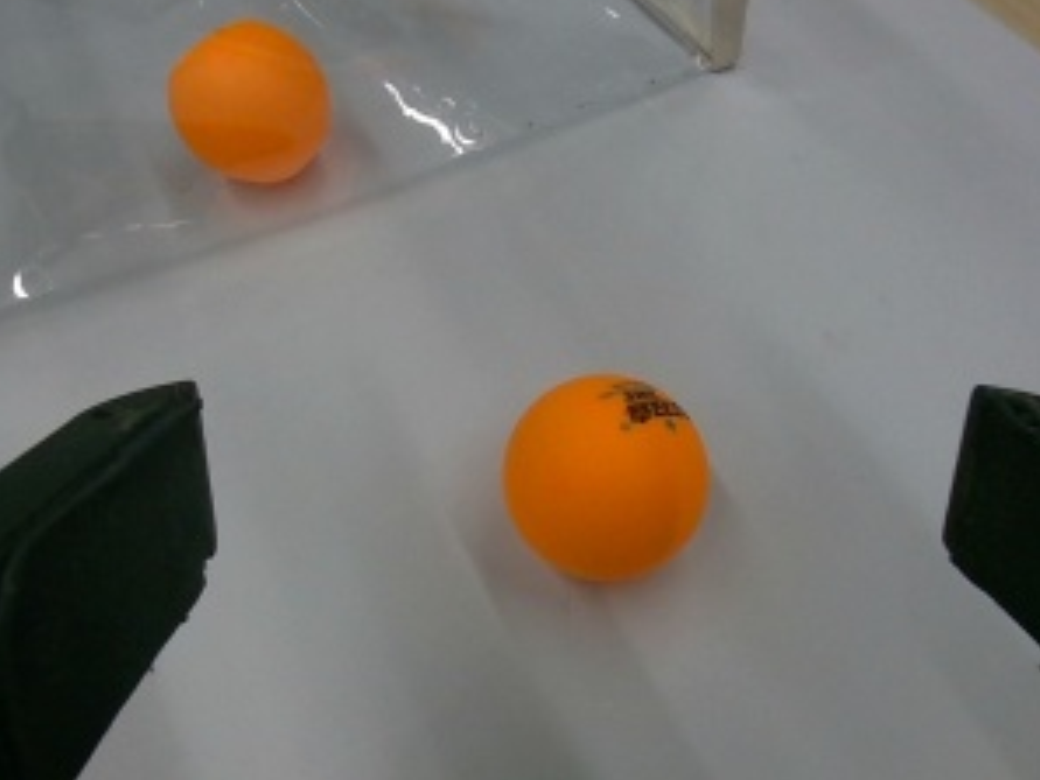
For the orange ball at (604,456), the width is 3.8cm.
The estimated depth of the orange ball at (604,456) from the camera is 13.3cm.
